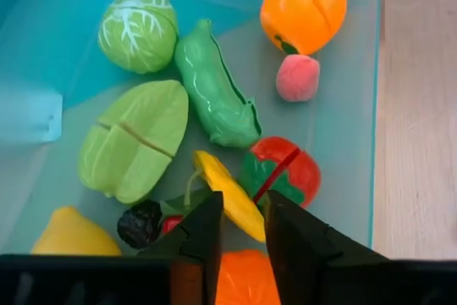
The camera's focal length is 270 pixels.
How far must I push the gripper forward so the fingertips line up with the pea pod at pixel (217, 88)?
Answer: The pea pod at pixel (217, 88) is 6.3 centimeters ahead.
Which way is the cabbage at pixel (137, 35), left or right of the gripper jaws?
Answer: Left, judging by the image.
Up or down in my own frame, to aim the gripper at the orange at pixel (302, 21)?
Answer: In the gripper frame, the vertical direction toward the orange at pixel (302, 21) is up.
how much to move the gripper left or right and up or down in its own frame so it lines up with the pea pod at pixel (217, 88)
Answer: In the tool frame, pointing the fingers straight at the pea pod at pixel (217, 88) calls for a shift of 1.2 centimeters to the left and 3.8 centimeters up.
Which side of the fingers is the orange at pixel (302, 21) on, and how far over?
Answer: Roughly 4.0 centimeters to the right.
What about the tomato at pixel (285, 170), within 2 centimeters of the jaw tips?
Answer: No.
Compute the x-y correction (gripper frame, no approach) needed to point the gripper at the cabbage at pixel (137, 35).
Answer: To center the cabbage at pixel (137, 35) on the tool axis, the gripper moves 5.8 centimeters to the left and 6.7 centimeters up.
